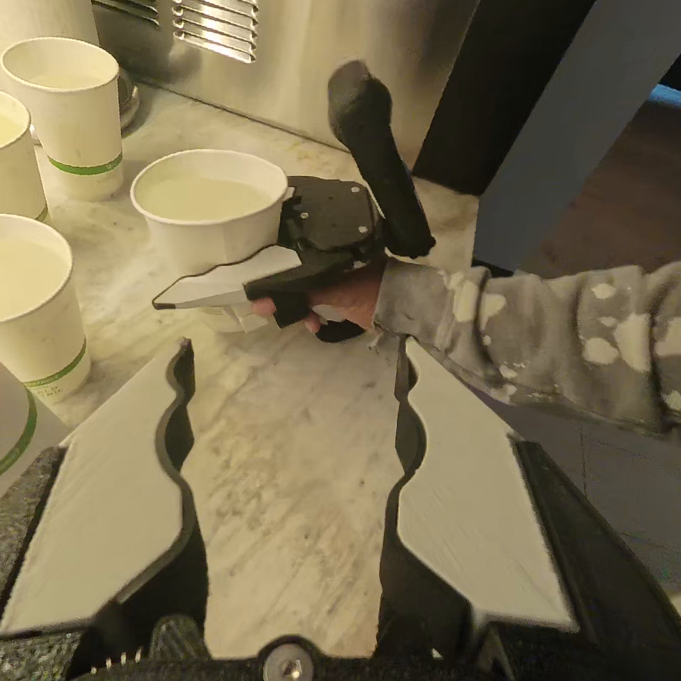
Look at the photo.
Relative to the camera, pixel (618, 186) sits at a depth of 2668 millimetres.
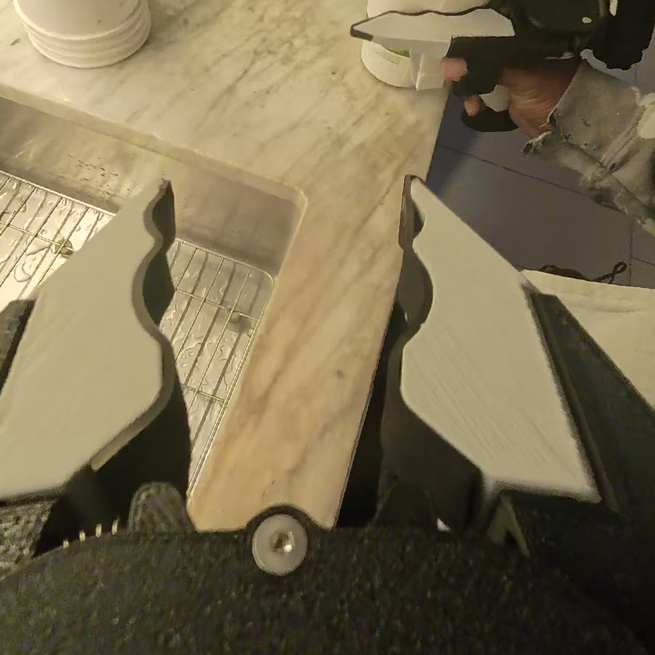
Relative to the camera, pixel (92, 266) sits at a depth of 95 millimetres.
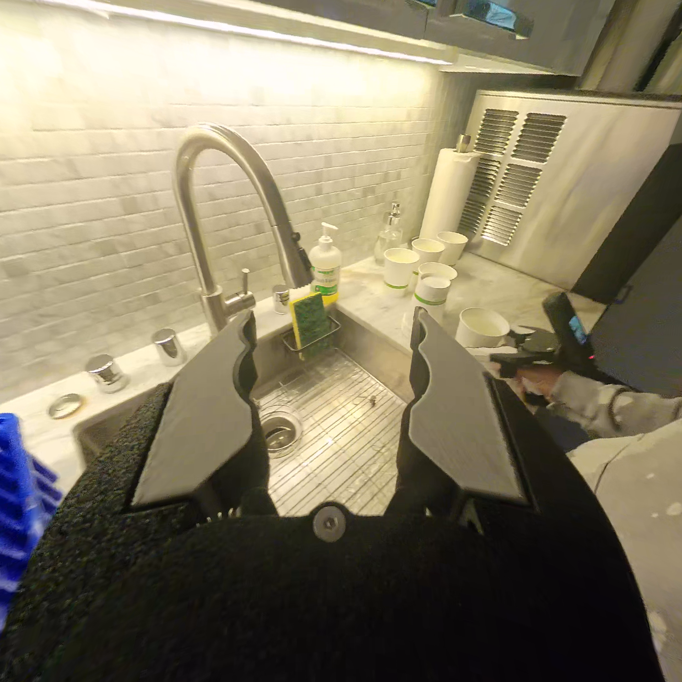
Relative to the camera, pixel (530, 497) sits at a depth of 60 millimetres.
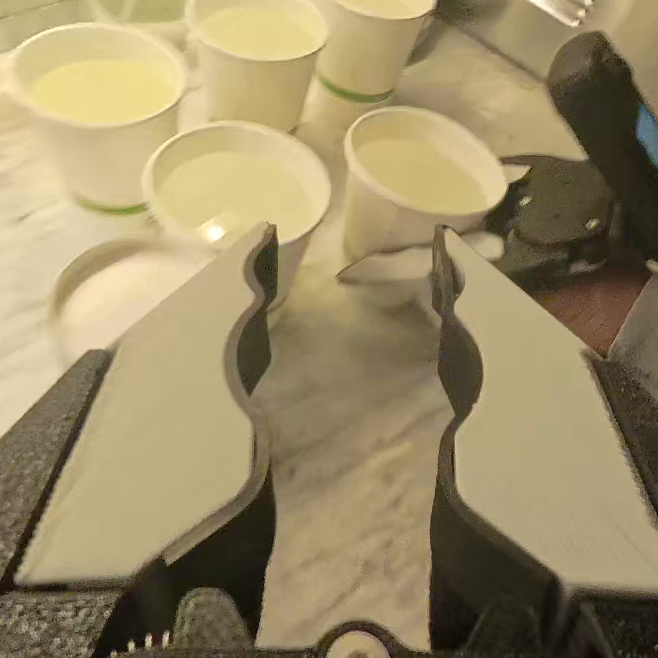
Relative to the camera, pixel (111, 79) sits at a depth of 343 millimetres.
